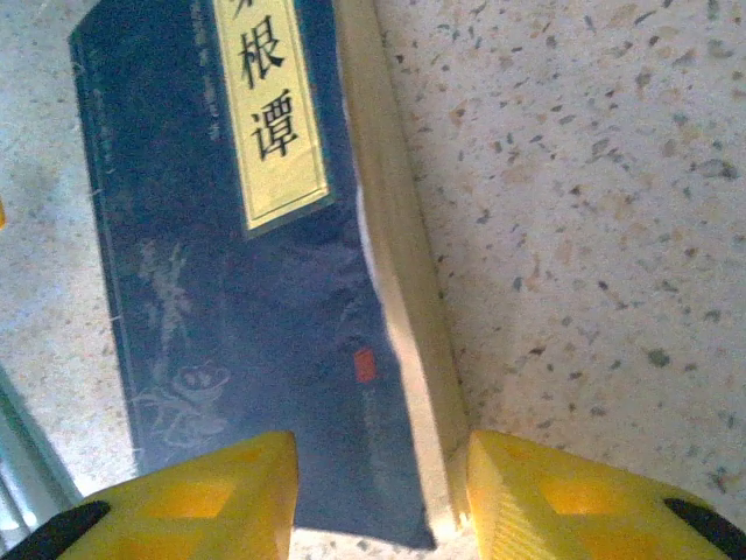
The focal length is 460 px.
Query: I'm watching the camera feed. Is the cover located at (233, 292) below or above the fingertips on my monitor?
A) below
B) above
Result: B
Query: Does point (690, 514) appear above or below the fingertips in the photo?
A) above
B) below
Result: B
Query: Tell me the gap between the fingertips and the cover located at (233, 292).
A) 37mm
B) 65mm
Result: B
